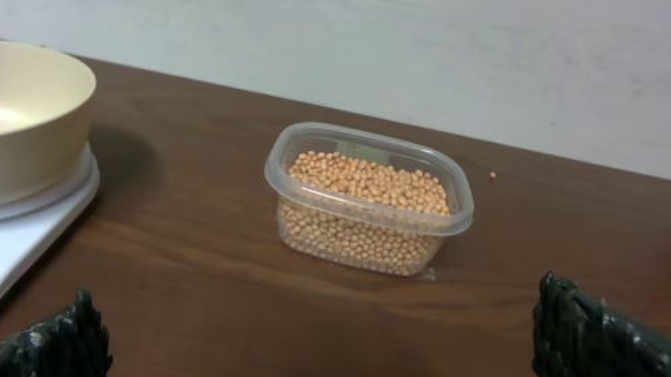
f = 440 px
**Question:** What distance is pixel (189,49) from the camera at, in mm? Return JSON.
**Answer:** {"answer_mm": 579}

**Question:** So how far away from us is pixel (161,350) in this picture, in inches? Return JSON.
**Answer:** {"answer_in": 10.2}

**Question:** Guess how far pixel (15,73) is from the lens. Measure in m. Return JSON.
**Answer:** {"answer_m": 0.337}

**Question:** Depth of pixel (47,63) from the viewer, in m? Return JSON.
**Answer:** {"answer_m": 0.334}

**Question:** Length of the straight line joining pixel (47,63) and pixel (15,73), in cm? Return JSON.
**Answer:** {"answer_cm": 3.0}

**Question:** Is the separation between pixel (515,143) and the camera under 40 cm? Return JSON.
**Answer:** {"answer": false}

